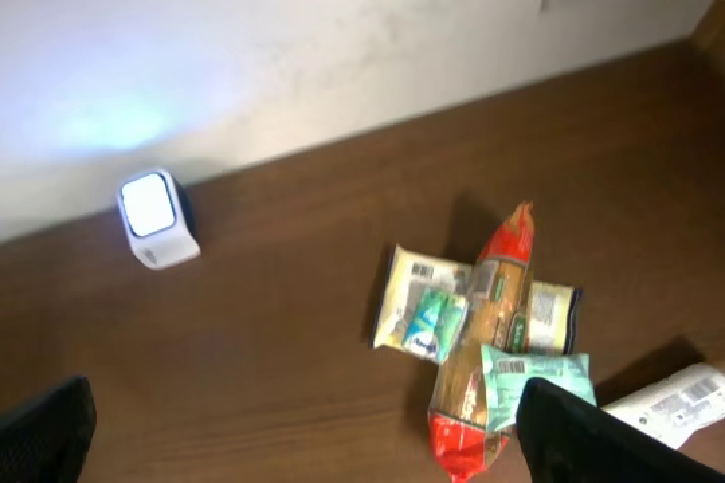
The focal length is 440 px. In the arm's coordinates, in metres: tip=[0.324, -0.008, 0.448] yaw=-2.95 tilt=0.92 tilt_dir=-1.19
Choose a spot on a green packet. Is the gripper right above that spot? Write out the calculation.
Green packet: pixel (509, 368)
Where the gripper would land: (398, 447)
Gap right in the picture ≈ 0.118 m
Gap up in the picture ≈ 0.070 m
Picture right, in the arm's axes = (cos(yaw), sin(yaw)) = (cos(-2.95), sin(-2.95)) = (-0.982, -0.190)
Picture up, in the arm's axes = (-sin(yaw), cos(yaw)) = (0.190, -0.982)
Move = gap right * picture right + gap up * picture up = 0.118 * (-0.982, -0.190) + 0.070 * (0.190, -0.982) = (-0.103, -0.091) m
Goal = tip + move = (0.324, -0.008) + (-0.103, -0.091) = (0.221, -0.099) m
Length of the move = sqrt((-0.103)^2 + (-0.091)^2) = 0.137 m
Lined up (within 0.02 m)? 0.137 >= 0.02, so no
